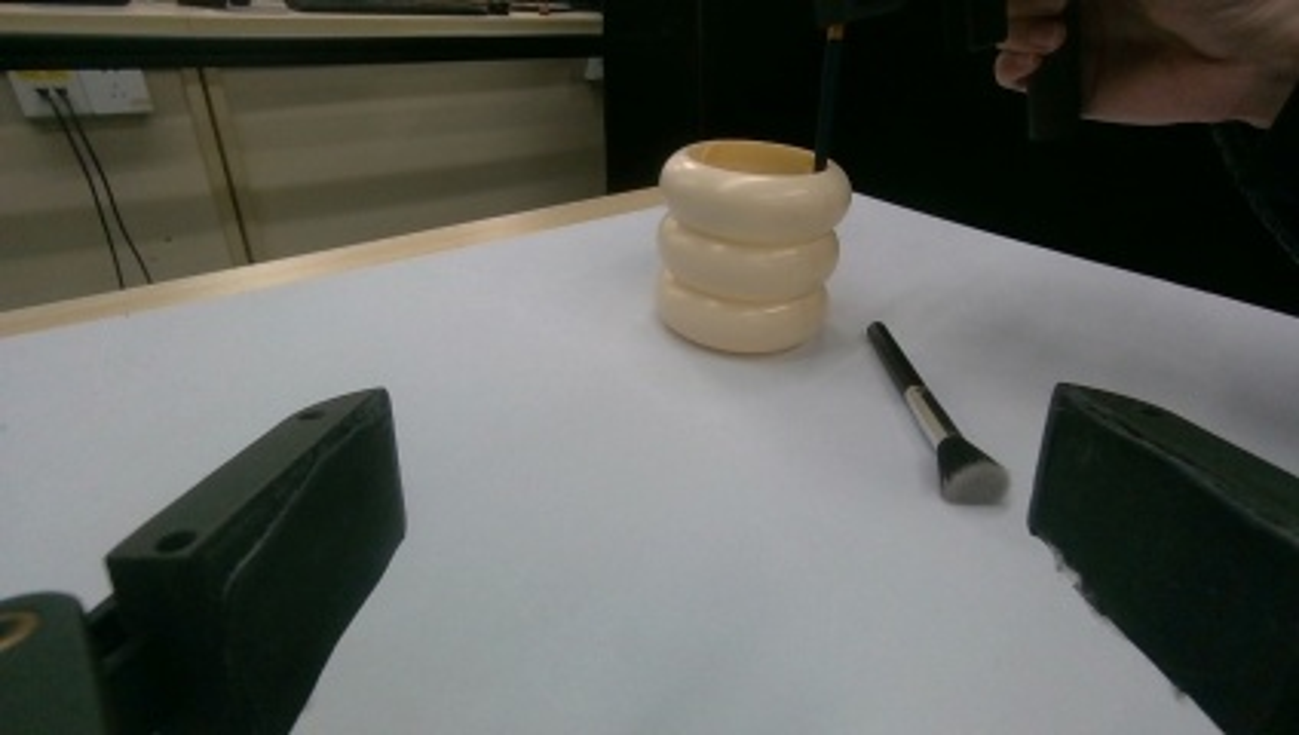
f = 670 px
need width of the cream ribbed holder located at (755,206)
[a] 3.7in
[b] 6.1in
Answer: a
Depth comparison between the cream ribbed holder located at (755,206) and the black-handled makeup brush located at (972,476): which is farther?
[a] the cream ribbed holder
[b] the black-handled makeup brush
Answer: a
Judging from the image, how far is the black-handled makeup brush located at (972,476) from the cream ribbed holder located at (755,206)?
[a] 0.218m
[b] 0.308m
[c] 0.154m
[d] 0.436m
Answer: c
